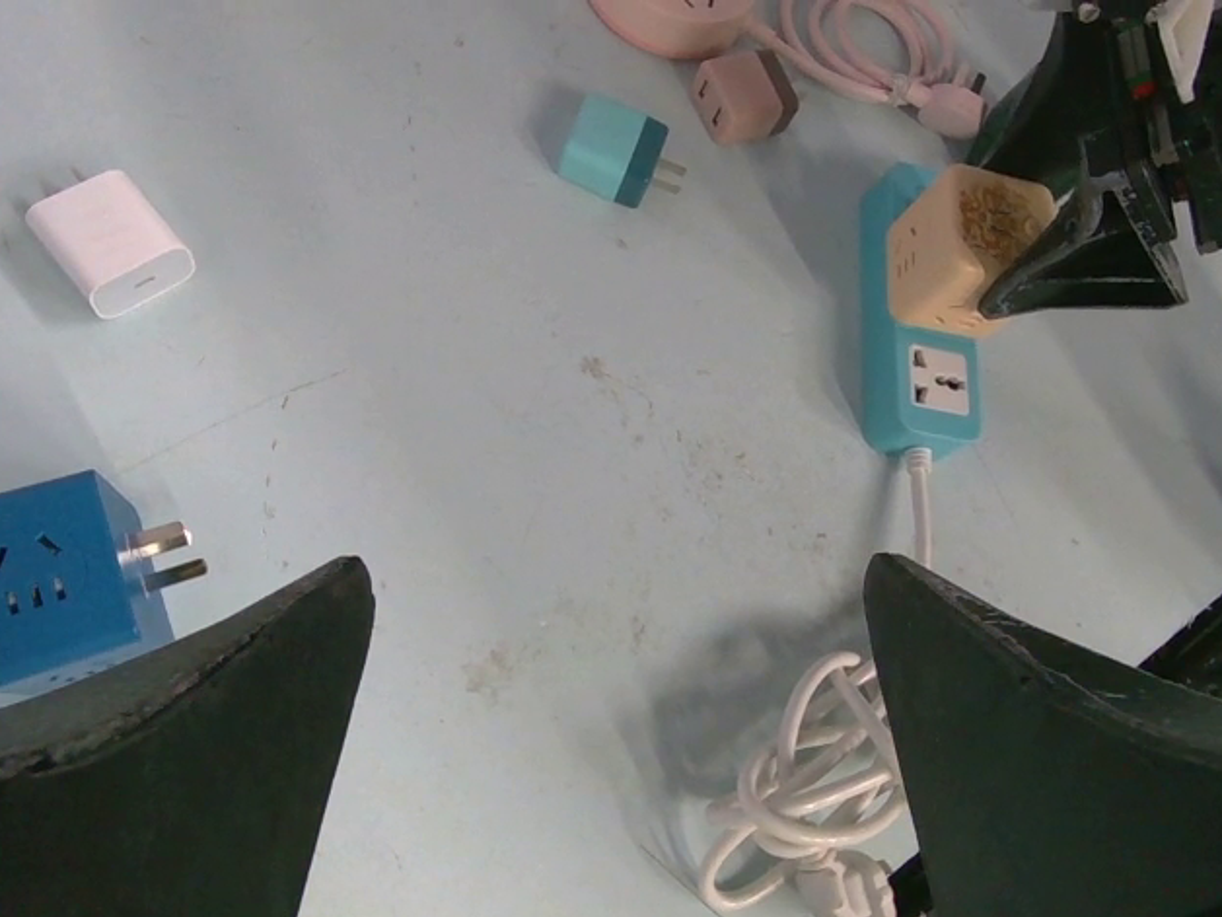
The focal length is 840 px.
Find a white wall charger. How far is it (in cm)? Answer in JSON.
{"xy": [109, 242], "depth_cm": 32.5}
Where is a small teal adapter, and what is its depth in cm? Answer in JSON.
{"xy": [611, 148], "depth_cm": 40.5}
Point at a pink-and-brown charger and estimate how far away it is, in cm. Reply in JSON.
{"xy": [744, 94], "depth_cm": 44.1}
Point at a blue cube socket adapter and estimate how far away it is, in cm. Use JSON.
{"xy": [20, 586], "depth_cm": 25.5}
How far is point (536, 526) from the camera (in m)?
0.369
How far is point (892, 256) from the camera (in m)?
0.415
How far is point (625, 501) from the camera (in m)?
0.385
